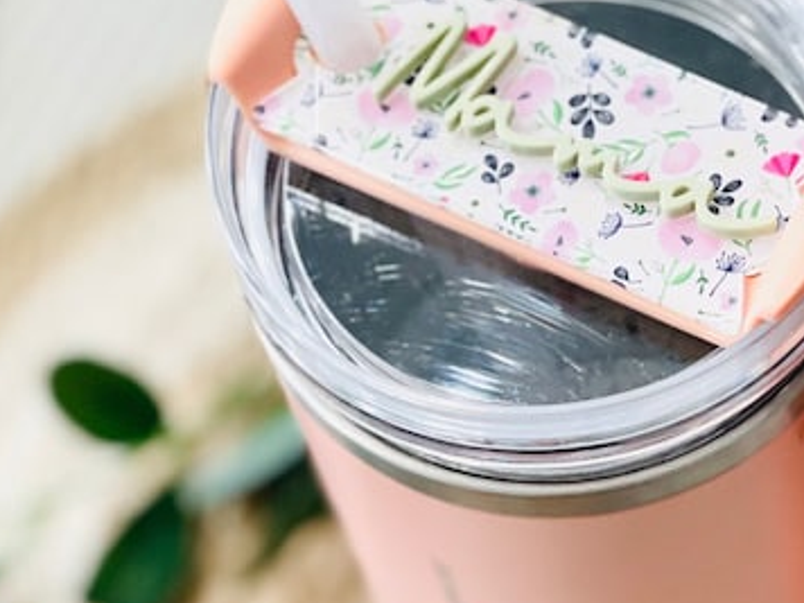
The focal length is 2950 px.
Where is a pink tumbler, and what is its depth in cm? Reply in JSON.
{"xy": [649, 441], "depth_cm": 42.3}
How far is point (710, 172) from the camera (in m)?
0.430
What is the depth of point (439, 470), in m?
0.436
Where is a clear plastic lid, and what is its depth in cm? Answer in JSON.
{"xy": [479, 306], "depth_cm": 44.2}
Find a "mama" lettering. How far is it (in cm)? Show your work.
Pixel: (563, 150)
Edges: (400, 59), (771, 231)
Size in pixels = √((771 − 400)² + (231 − 59)²) = 409 px
True size ≈ 6.1 cm
Distance from the camera = focal length × true size ÷ size in pixels = 2950 × 6.1 ÷ 409 = 44.0 cm
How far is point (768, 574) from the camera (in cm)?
47.0
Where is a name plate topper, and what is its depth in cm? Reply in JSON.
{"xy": [570, 150], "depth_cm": 43.2}
